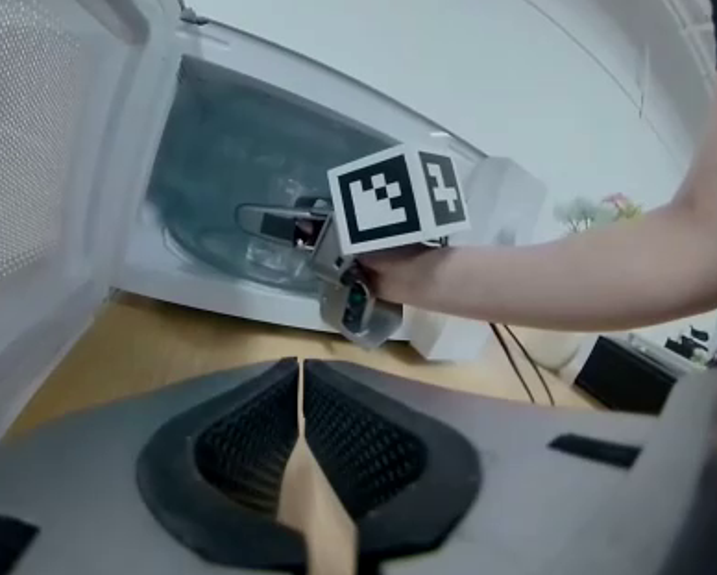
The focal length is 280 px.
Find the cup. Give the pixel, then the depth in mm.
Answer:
(263,219), 232 mm

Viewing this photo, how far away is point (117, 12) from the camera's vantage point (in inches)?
2.28

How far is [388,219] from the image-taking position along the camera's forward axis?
0.181 meters

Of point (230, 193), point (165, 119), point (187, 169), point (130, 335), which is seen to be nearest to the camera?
point (165, 119)

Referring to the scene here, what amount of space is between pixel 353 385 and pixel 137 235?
23.3 cm

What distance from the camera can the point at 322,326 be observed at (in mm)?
298

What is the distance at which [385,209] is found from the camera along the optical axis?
18.1cm

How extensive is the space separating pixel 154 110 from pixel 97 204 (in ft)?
0.274

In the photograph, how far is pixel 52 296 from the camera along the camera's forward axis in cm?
10.7

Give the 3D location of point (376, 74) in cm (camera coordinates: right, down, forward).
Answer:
(5.8, -45.2, 49.9)

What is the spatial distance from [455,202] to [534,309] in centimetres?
9.5

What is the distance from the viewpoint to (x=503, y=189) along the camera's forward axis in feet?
0.935

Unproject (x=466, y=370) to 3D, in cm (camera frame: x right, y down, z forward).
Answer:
(14.7, 11.5, 38.8)

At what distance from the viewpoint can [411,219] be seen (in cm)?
17.5

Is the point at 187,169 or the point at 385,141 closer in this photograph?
the point at 385,141

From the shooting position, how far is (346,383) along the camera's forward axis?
9.7 cm

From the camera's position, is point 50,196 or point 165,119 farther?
point 165,119

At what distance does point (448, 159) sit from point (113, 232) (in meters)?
0.261
